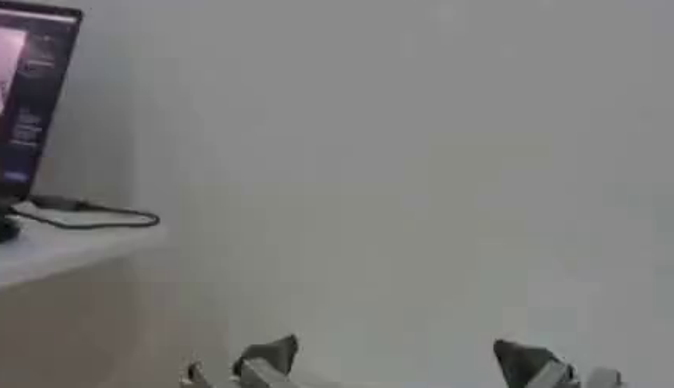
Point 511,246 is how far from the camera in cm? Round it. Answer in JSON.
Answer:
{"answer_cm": 63}
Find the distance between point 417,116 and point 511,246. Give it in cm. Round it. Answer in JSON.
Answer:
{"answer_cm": 20}
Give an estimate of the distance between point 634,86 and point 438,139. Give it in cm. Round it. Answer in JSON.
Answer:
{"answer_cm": 23}
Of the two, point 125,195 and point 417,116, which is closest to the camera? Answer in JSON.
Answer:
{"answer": "point 417,116"}
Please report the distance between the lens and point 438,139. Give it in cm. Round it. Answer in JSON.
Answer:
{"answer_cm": 65}
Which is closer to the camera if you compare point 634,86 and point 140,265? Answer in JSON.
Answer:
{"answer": "point 634,86"}
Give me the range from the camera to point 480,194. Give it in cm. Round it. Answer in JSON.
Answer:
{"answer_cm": 64}
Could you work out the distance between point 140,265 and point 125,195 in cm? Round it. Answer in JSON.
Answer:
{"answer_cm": 11}
